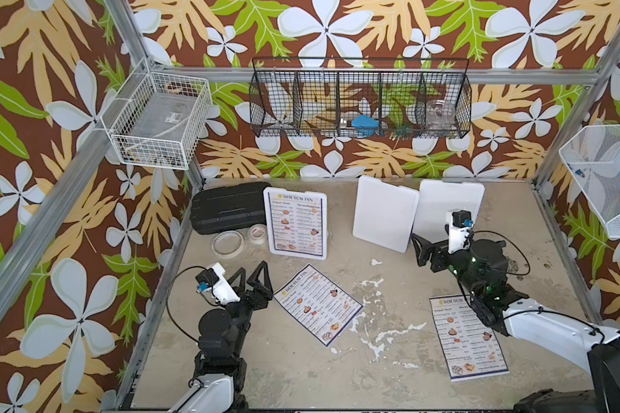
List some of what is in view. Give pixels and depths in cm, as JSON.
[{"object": "black plastic case", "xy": [215, 209], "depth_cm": 106.8}, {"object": "blue object in basket", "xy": [365, 125], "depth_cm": 95.8}, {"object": "black wire basket", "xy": [313, 96], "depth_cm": 101.1}, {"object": "white wire basket", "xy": [157, 119], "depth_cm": 86.3}]
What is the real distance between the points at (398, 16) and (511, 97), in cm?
40.9
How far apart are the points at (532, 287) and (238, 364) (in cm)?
78.0
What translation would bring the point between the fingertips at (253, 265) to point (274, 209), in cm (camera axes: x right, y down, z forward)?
2.3, -13.1, 12.5
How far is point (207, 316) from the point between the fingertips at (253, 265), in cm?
19.5
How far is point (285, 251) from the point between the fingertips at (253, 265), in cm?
20.4
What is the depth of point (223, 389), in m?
0.604
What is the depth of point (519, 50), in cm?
91.4
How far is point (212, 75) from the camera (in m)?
0.935
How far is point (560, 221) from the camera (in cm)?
116.4
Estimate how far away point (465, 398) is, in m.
0.809
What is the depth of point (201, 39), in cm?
89.3
